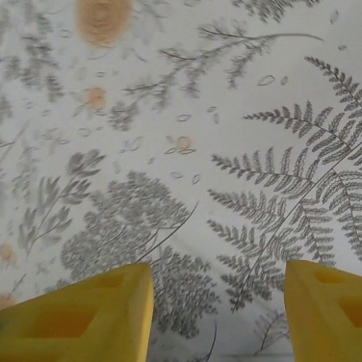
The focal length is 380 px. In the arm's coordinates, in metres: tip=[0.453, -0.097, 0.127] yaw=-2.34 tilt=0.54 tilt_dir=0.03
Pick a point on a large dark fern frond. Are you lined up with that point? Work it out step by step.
Large dark fern frond: pixel (336, 175)
Spot straight below the gripper: (299, 190)
Offset right in the image ≈ 0.019 m
Offset up in the image ≈ 0.008 m
Image right, in the arm's axes = (cos(yaw), sin(yaw)) = (cos(-2.34), sin(-2.34)) = (-0.696, -0.718)
Image up, in the arm's axes = (-sin(yaw), cos(yaw)) = (0.718, -0.696)
Move = offset right × image right + offset up × image up = 0.019 × (-0.696, -0.718) + 0.008 × (0.718, -0.696) = (-0.007, -0.019) m
New position = tip + move = (0.453, -0.097) + (-0.007, -0.019) = (0.446, -0.116) m
Length of the move = √((-0.007)² + (-0.019)²) = 0.02025 m
Lined up (within 0.02 m)? 0.02025 ≥ 0.02, so no
